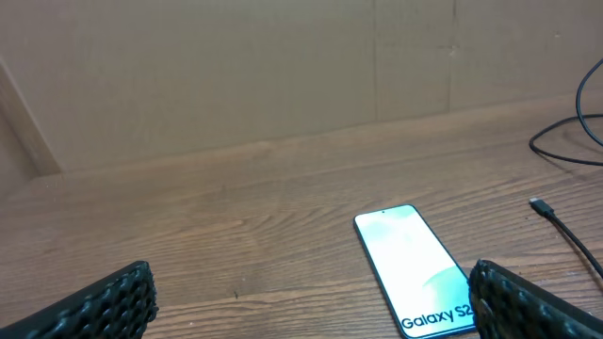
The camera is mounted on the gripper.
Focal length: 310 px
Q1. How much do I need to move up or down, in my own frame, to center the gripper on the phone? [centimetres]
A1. Down by 13.9 centimetres.

